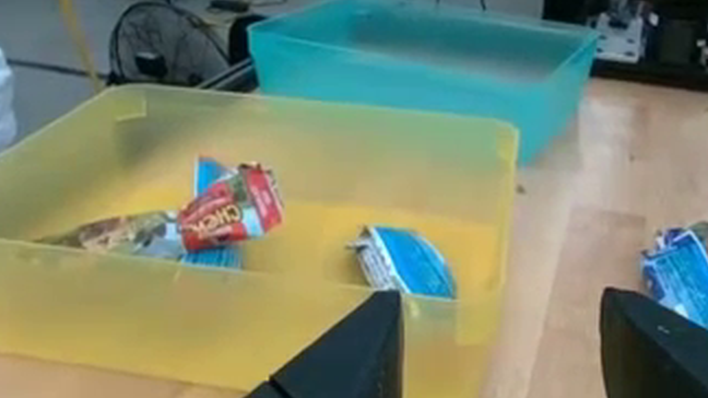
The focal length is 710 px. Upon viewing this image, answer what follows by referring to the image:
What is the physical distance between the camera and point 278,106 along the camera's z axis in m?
0.46

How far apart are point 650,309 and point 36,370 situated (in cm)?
31.5

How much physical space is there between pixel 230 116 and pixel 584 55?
301mm

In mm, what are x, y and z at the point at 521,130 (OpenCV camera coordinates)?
(124, -51, 513)

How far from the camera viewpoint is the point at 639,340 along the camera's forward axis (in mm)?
86

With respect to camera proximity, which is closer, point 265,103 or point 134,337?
point 134,337

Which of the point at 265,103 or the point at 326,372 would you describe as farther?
the point at 265,103

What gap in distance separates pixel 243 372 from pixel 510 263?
17.5 cm

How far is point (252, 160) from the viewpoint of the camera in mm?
476

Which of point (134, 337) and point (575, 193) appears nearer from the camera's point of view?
point (134, 337)

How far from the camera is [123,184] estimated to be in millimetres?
477

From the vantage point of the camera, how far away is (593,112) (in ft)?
2.08

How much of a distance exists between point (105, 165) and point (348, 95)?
18.9 cm

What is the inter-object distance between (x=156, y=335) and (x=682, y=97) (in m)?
0.56

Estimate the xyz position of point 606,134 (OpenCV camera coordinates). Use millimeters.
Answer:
(216, -55, 586)

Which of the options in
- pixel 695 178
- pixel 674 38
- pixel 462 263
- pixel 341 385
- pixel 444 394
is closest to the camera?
pixel 341 385

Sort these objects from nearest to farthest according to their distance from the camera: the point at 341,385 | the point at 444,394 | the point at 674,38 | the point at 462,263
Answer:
the point at 341,385 < the point at 444,394 < the point at 462,263 < the point at 674,38

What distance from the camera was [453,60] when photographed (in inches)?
27.70

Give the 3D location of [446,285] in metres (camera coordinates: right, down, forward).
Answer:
(0.046, 0.043, 0.349)

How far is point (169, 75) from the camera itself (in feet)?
6.66

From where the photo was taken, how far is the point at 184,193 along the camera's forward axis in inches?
19.15

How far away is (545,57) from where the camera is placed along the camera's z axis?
0.67 metres

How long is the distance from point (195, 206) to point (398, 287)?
11.3 centimetres
